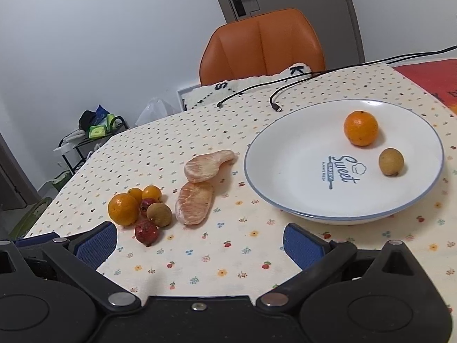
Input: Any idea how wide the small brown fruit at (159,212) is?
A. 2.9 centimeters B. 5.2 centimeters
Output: A
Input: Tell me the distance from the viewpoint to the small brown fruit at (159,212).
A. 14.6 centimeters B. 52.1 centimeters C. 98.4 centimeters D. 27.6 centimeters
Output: D
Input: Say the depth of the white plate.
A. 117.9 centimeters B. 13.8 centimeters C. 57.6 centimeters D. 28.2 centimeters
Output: D
